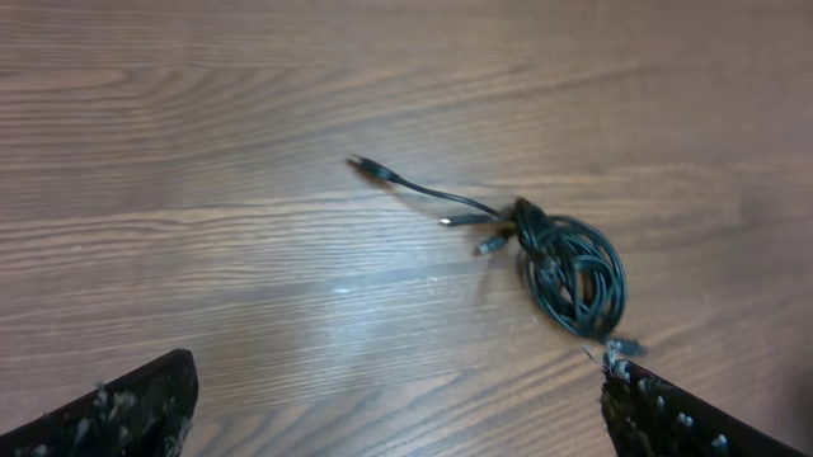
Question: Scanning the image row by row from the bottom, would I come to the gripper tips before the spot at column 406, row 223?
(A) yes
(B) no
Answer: A

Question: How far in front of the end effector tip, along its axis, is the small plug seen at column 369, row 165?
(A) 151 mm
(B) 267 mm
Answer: B

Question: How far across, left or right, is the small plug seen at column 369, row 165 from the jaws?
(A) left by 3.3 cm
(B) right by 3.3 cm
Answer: A

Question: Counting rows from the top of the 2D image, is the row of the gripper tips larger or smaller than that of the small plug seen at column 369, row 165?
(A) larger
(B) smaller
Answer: A

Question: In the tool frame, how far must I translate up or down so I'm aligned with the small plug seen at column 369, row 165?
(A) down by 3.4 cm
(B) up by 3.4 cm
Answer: A

